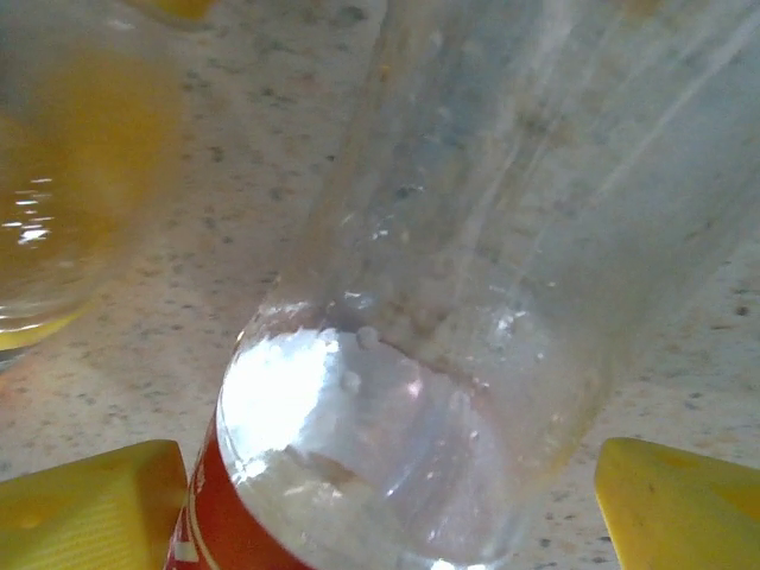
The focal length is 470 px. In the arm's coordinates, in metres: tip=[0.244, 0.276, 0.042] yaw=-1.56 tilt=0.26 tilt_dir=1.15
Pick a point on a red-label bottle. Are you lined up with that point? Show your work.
Red-label bottle: pixel (439, 358)
Spot straight below the gripper: (388, 462)
Error right in the image ≈ 0.006 m
Error up in the image ≈ 0.008 m
Image right, in the arm's axes = (cos(yaw), sin(yaw)) = (cos(-1.56), sin(-1.56)) = (0.011, -1.000)
Image up, in the arm's axes = (-sin(yaw), cos(yaw)) = (1.000, 0.011)
Move = error right × image right + error up × image up = 0.006 × (0.011, -1.000) + 0.008 × (1.000, 0.011) = (0.008, -0.006) m
Target = tip + move = (0.244, 0.276) + (0.008, -0.006) = (0.252, 0.270) m
Length of the move = √(0.008² + (-0.006)²) = 0.010 m
Lined up (within 0.02 m)? 0.010 < 0.02, so yes
